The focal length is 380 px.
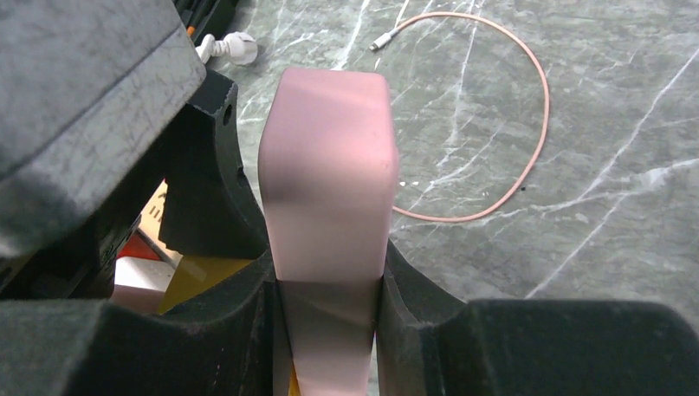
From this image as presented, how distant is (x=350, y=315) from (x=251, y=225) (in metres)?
0.07

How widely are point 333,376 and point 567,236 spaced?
21.4cm

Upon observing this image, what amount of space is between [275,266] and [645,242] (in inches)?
10.62

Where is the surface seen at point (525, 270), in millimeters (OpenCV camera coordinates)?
(126, 52, 269)

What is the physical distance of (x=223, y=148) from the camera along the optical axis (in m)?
0.14

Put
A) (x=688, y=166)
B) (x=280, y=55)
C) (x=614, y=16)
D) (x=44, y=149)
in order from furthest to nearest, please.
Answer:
(x=280, y=55), (x=614, y=16), (x=688, y=166), (x=44, y=149)

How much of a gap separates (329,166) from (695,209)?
0.955 feet

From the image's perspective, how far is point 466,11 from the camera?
32.6 centimetres

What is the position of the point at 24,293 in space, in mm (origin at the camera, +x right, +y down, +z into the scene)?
(-95, 28, 110)

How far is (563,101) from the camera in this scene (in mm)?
286

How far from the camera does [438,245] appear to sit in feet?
0.95

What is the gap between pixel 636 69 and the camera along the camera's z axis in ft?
0.90

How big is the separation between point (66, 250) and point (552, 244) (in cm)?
27.8

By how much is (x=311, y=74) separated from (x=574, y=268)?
25.0 centimetres

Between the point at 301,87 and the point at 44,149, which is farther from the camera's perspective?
the point at 301,87

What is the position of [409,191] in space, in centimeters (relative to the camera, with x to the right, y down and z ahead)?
(4.9, -0.6, 30.6)

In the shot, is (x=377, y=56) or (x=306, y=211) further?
(x=377, y=56)

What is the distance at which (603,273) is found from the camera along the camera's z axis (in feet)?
0.83

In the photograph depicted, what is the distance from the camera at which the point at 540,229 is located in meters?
0.27

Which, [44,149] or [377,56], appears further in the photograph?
[377,56]

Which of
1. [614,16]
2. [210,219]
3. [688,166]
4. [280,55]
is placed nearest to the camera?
[210,219]

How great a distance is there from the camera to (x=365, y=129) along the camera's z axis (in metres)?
0.07

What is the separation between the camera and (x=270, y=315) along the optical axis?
78 millimetres
